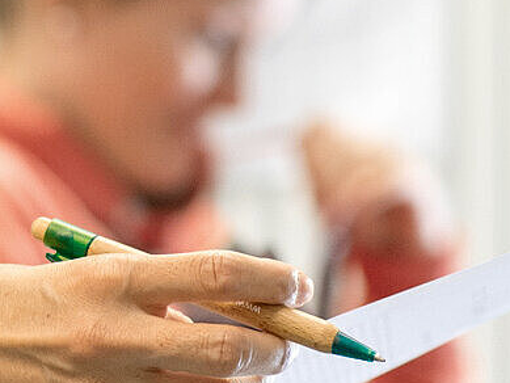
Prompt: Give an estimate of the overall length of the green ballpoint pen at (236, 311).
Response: 13.4 centimeters

